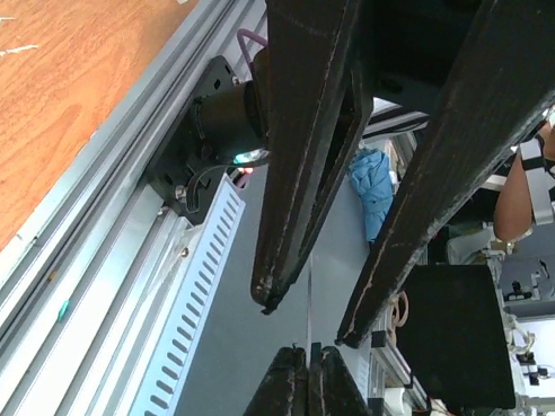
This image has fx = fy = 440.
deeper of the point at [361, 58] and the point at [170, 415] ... point at [170, 415]
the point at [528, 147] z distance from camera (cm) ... 70
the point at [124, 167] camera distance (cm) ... 35
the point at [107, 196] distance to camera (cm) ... 33
